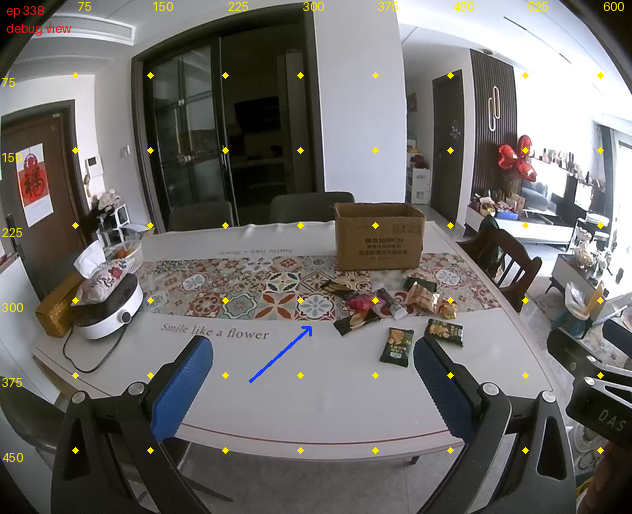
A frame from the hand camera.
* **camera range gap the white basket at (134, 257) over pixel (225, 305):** 158 mm
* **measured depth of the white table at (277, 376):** 382 mm
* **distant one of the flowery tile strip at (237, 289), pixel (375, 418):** the flowery tile strip at (237, 289)
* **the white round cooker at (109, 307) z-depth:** 453 mm
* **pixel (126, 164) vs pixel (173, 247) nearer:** pixel (173, 247)
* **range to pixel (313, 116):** 1397 mm
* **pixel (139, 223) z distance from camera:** 1816 mm
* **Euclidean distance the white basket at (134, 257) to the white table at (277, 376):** 722 mm
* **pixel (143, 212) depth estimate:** 1767 mm
